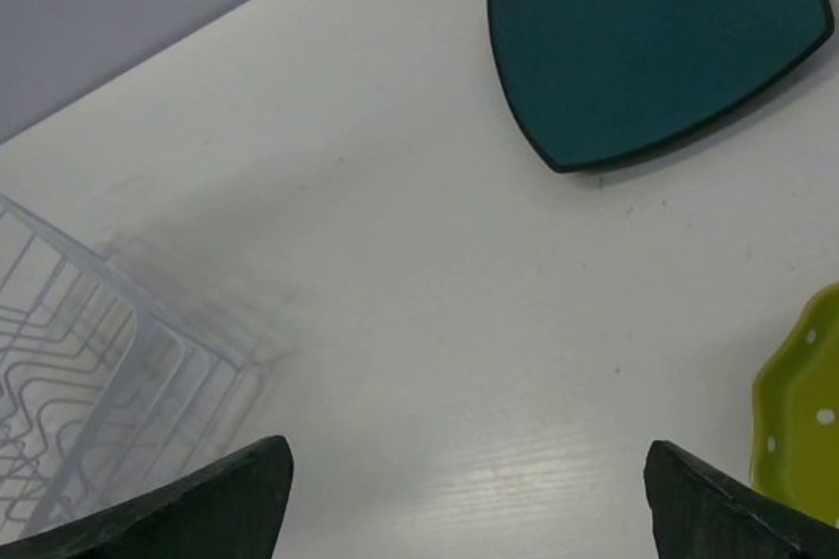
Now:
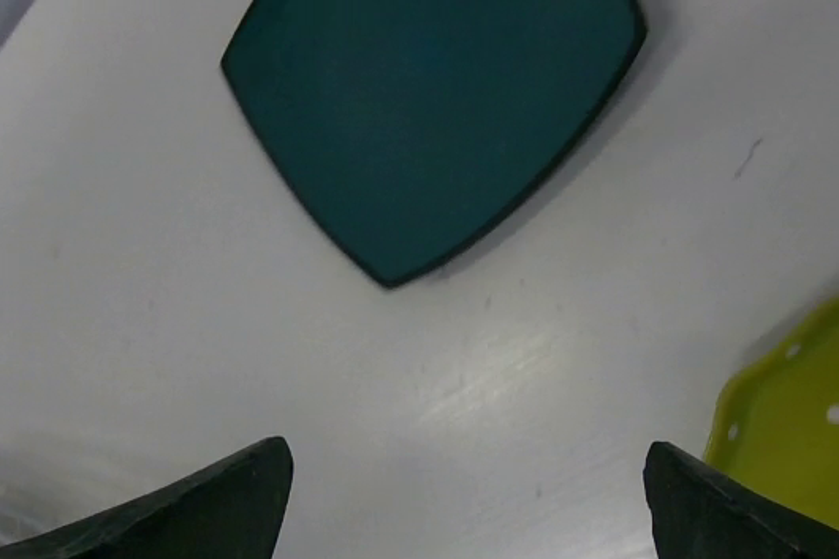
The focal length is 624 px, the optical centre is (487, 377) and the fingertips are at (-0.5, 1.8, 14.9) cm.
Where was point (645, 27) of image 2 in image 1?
[833, 26]
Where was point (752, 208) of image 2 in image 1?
out of view
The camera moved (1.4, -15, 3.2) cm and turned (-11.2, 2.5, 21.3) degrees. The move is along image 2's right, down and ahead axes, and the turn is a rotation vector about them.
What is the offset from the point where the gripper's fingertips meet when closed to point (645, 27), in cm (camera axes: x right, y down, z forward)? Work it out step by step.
Same point in image 1: (833, 26)
Lens distortion: small
Without the rotation = (833, 26) rotated by (11.2, -2.5, -21.3) degrees = (657, -265)
Parallax in y = -265 - 27 = -292 px
Pixels from centre = -265 - 377 = -642 px
Depth = (focal length · move down - pixels from centre · move ahead) / parallax = (624 · (-15) - (-642) · 3.2) / (-292) = (-9360 - (-2054.4)) / (-292) = -7305.6 / (-292) = 25.0 cm
Right of the camera ≈ 6.4 cm
Down from the camera ≈ -14.2 cm
From the fingertips = (right, down, depth) - fingertips = (6.4, -14.2, 25.0) - (-0.5, 1.8, 14.9) = (6.9, -16.0, 10.1) cm
Would the fingertips close on that exact spot? no
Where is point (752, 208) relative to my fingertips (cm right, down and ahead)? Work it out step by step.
Same point in image 1: out of view, so can't triangulate
Depth by eye ≈ 26.1 cm
Right of the camera = (x - centre x) · depth / focal length = (752 - 487) · 26.1 / 624 = 11.1 cm
Down from the camera = (y - centre y) · depth / focal length = (208 - 377) · 26.1 / 624 = -7.1 cm
From the fingertips = (right, down, depth) - fingertips = (11.1, -7.1, 26.1) - (-0.5, 1.8, 14.9) = (11.6, -8.9, 11.2) cm
Would the fingertips close on that exact spot? no
